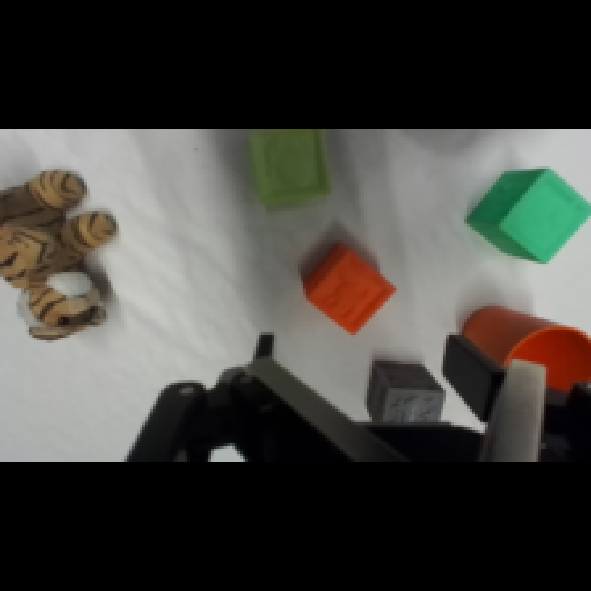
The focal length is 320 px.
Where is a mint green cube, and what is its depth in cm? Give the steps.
Location: (528, 215)
Endpoints: (494, 183), (563, 244)
Size in the image = √((563 − 494)² + (244 − 183)²) = 92 px
Real size ≈ 7.8 cm
Distance = focal length × real size ÷ size in the image = 320 × 7.8 ÷ 92 = 27.1 cm
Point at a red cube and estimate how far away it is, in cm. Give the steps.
Location: (349, 286)
Endpoints: (325, 315), (368, 265)
Size in the image = √((368 − 325)² + (315 − 265)²) = 66 px
Real size ≈ 5.5 cm
Distance = focal length × real size ÷ size in the image = 320 × 5.5 ÷ 66 = 26.7 cm
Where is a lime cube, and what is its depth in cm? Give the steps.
Location: (291, 167)
Endpoints: (255, 170), (326, 161)
Size in the image = √((326 − 255)² + (170 − 161)²) = 72 px
Real size ≈ 5.3 cm
Distance = focal length × real size ÷ size in the image = 320 × 5.3 ÷ 72 = 23.6 cm
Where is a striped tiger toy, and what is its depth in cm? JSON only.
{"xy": [54, 251], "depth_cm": 23.4}
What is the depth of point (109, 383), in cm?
33.6
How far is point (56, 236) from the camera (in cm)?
27.3
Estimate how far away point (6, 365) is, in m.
0.326
